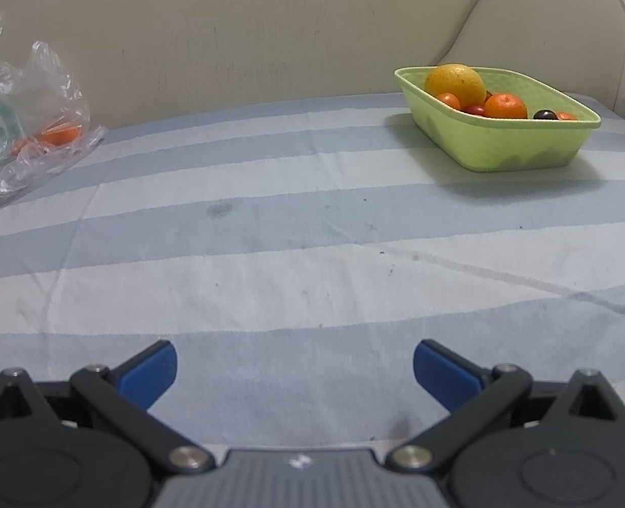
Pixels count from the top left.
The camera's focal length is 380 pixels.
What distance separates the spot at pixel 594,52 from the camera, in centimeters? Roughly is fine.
43
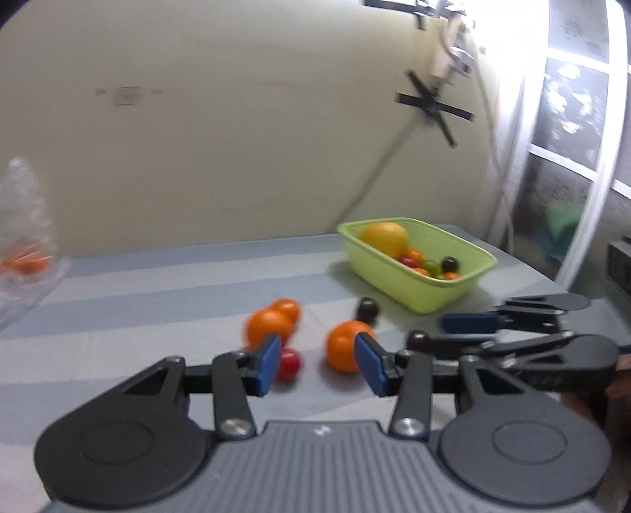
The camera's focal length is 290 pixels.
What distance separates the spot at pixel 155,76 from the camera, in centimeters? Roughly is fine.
26
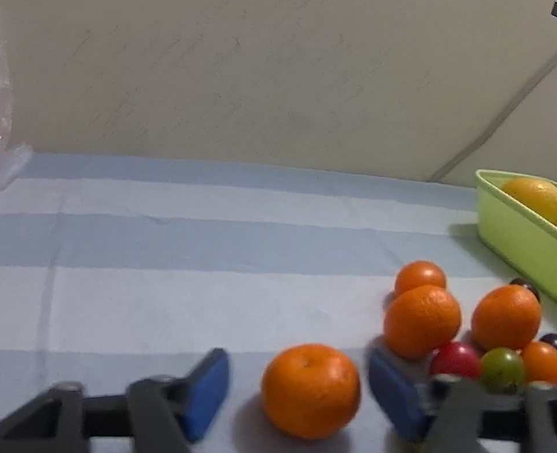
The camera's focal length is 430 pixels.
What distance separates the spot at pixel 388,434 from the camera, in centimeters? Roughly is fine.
16
